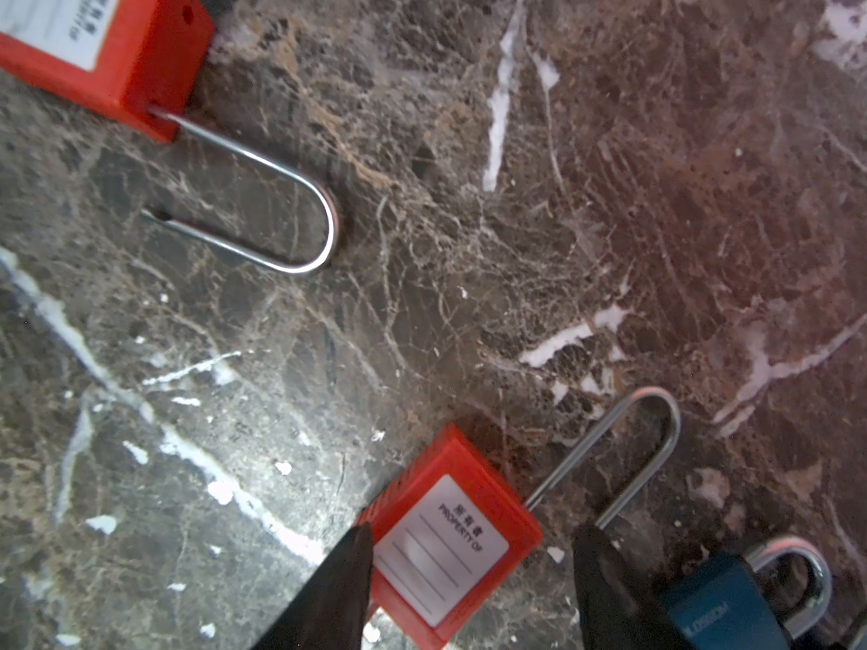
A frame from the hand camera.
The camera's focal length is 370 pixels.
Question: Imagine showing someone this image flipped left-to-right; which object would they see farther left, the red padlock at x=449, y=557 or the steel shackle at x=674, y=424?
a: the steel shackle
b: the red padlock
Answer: a: the steel shackle

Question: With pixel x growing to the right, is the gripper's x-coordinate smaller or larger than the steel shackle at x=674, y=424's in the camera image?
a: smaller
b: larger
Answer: a: smaller

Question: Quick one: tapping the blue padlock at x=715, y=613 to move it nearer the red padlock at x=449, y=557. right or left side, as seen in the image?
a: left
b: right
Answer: b: right

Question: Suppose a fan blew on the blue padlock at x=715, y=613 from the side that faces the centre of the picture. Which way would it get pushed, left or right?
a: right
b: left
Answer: a: right

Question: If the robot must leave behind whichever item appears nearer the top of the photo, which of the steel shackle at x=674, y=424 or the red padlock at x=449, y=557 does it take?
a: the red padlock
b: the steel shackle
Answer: a: the red padlock

